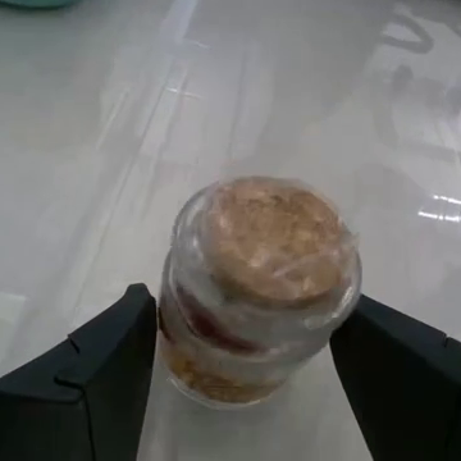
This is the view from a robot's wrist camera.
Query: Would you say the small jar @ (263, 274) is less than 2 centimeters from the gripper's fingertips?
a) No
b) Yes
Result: a) No
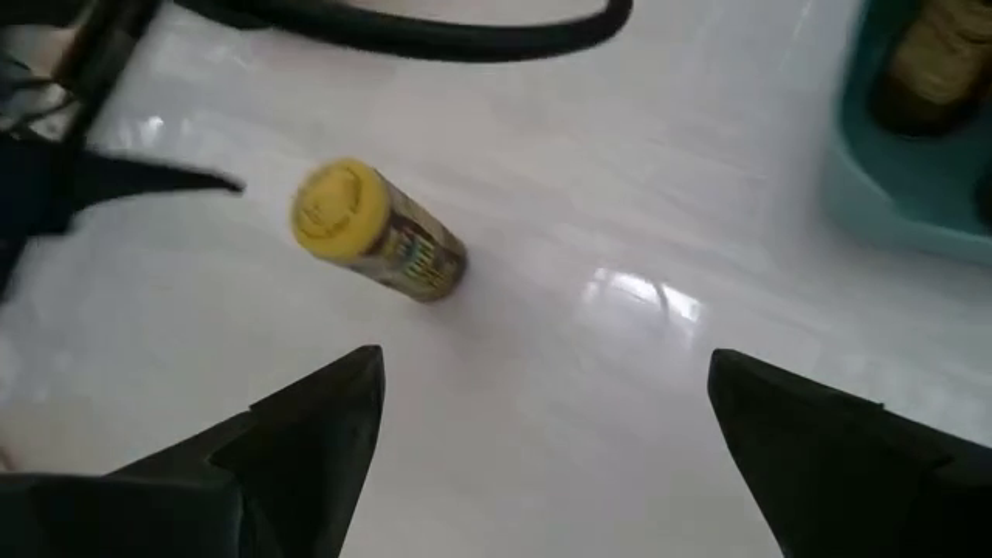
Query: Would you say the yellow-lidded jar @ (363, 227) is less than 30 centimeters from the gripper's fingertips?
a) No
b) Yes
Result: b) Yes
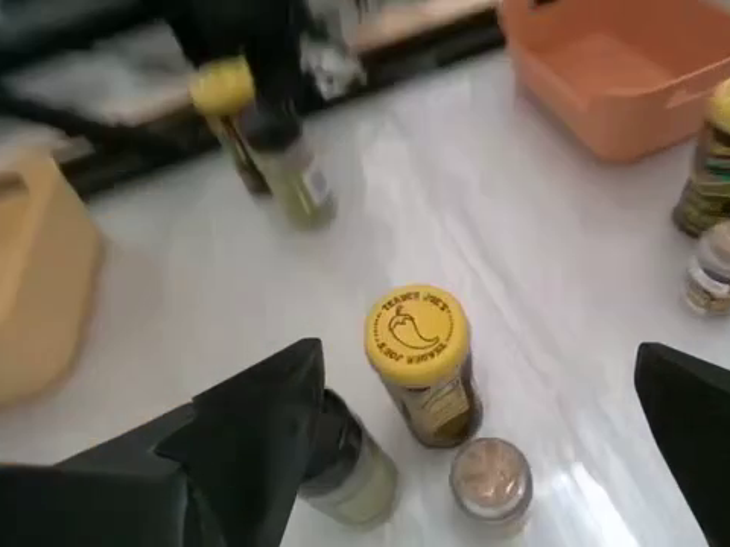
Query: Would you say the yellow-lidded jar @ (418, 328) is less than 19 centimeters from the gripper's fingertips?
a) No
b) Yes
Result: b) Yes
